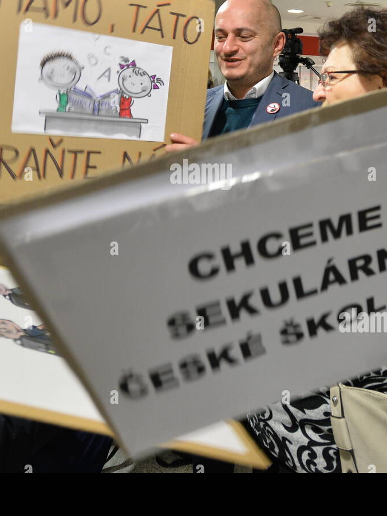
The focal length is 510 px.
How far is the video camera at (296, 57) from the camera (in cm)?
285.4
